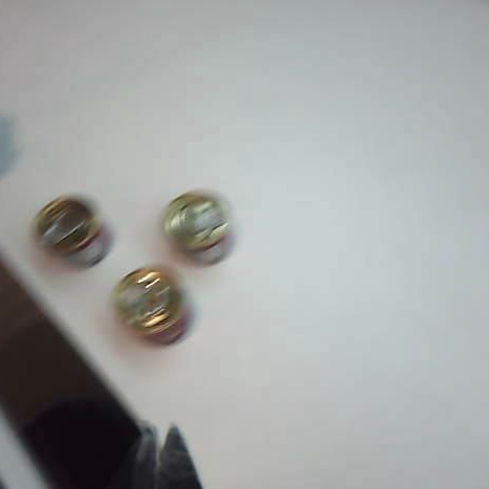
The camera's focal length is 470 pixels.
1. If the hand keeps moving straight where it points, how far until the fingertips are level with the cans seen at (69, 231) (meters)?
about 0.28 m
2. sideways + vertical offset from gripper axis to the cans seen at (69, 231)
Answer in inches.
left: 4 in, down: 4 in
